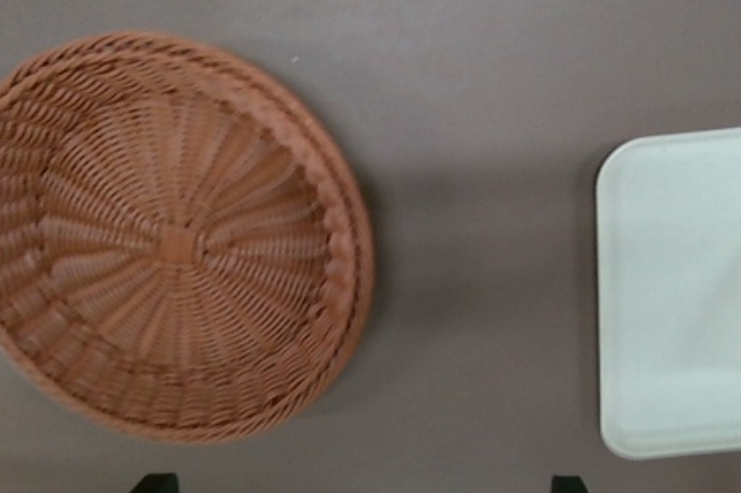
Query: which direction does the tray located at (688, 202) need to be dragged to reach the basket located at (162, 241), right or left?
Result: left
Query: Is the basket located at (162, 241) narrow enough to fit between gripper fingers that open to 10 cm? (yes/no)
Result: no
